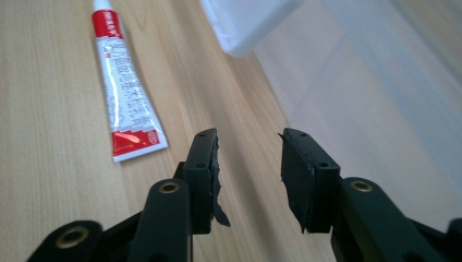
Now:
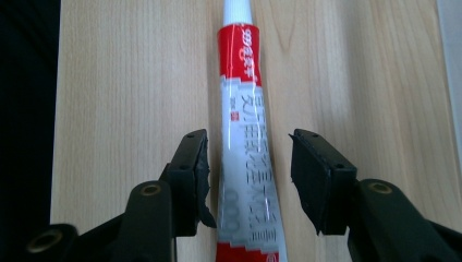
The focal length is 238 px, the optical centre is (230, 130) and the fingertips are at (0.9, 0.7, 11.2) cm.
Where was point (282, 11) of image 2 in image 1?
[137, 9]
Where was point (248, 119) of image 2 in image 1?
[116, 55]
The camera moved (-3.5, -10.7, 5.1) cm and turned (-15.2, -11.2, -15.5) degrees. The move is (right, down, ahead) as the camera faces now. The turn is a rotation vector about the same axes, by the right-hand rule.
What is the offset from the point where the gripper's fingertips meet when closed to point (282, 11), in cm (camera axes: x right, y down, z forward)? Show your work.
Same point in image 1: (137, 9)
Lens distortion: small
With the camera's turn undone = (137, 9) rotated by (15.2, 11.2, 15.5) degrees = (223, -95)
Parallax in y = -95 − 11 = -106 px
Pixels from centre = -95 − 130 = -225 px
Depth = (focal length × move down − pixels from centre × move ahead) ÷ parallax = (238 × (-10.7) − (-225) × 5.1) ÷ (-106) = (-2546.6 − (-1147.5)) ÷ (-106) = -1399.1 ÷ (-106) = 13.2 cm
Right of the camera = (x − centre x) × depth ÷ focal length = (282 − 230) × 13.2 ÷ 238 = 2.9 cm
Down from the camera = (y − centre y) × depth ÷ focal length = (11 − 130) × 13.2 ÷ 238 = -6.6 cm
From the fingertips = (right, down, depth) − fingertips = (2.9, -6.6, 13.2) − (0.9, 0.7, 11.2) = (2.0, -7.3, 2.0) cm
Between the fingers? no
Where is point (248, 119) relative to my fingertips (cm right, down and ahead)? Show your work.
Same point in image 1: (116, 55)
Lens distortion: small
With the camera's turn undone = (116, 55) rotated by (15.2, 11.2, 15.5) degrees = (191, -39)
Parallax in y = -39 − 119 = -158 px
Pixels from centre = -39 − 130 = -169 px
Depth = (focal length × move down − pixels from centre × move ahead) ÷ parallax = (238 × (-10.7) − (-169) × 5.1) ÷ (-158) = (-2546.6 − (-861.9)) ÷ (-158) = -1684.7 ÷ (-158) = 10.7 cm
Right of the camera = (x − centre x) × depth ÷ focal length = (248 − 230) × 10.7 ÷ 238 = 0.8 cm
Down from the camera = (y − centre y) × depth ÷ focal length = (119 − 130) × 10.7 ÷ 238 = -0.5 cm
From the fingertips = (right, down, depth) − fingertips = (0.8, -0.5, 10.7) − (0.9, 0.7, 11.2) = (-0.1, -1.2, -0.5) cm
Between the fingers? maybe
